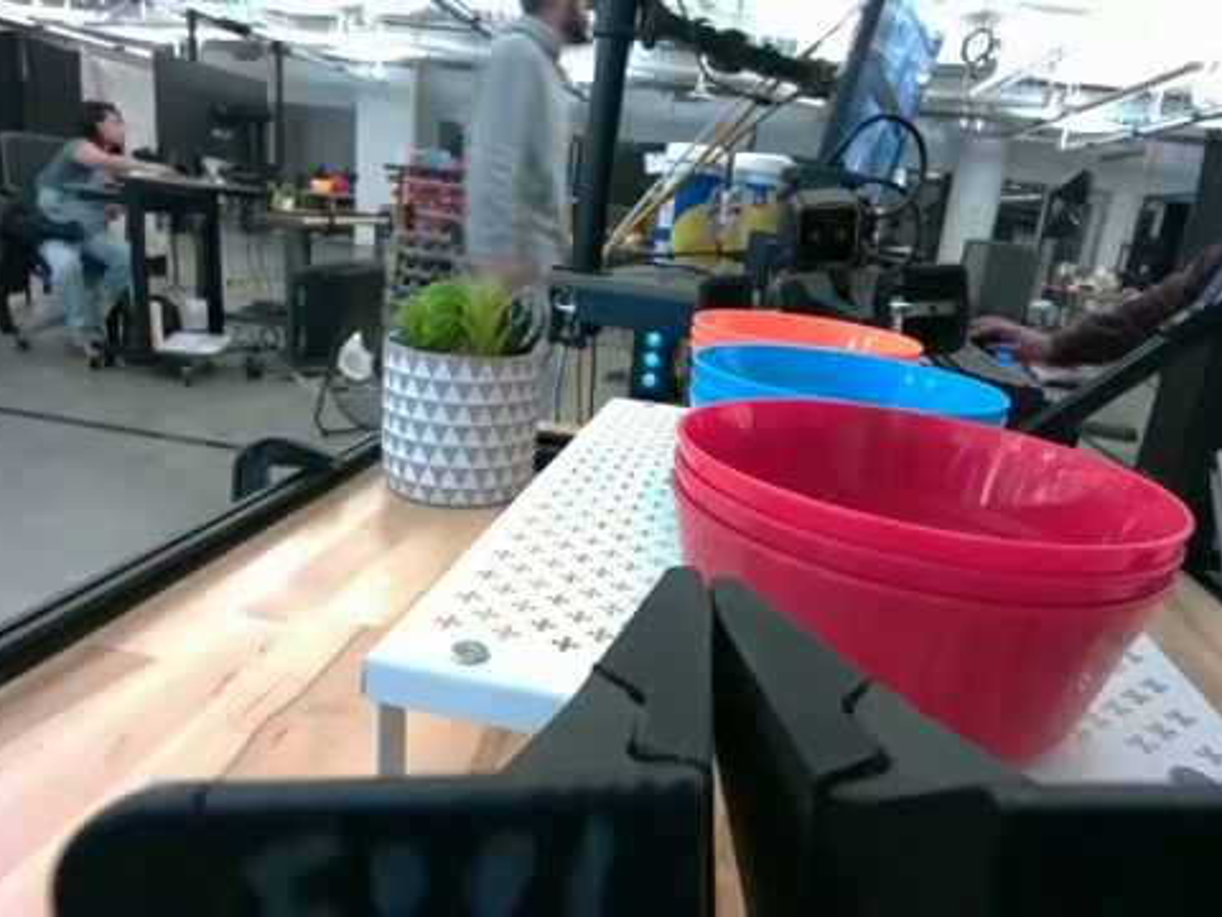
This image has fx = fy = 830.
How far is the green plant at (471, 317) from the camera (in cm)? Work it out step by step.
Actual size ~ 10.9 cm
Opposite edges: (398, 317), (530, 317)
Size in pixels = 530 - 398 = 132 px
Distance = focal length * actual size / size in pixels = 830 * 10.9 / 132 = 68.5 cm
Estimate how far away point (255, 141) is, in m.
3.959
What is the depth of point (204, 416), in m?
3.146
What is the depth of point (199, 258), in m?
3.850
